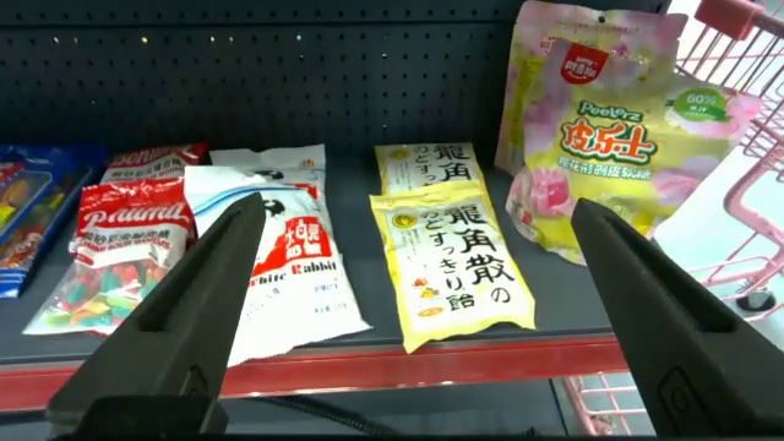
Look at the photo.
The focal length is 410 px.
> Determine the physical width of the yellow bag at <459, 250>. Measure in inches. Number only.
4.3
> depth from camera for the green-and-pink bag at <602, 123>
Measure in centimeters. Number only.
32.6
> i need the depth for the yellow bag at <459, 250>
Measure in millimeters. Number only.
372
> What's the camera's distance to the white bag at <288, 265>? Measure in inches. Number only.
13.0
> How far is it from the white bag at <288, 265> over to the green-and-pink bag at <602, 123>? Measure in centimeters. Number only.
27.9
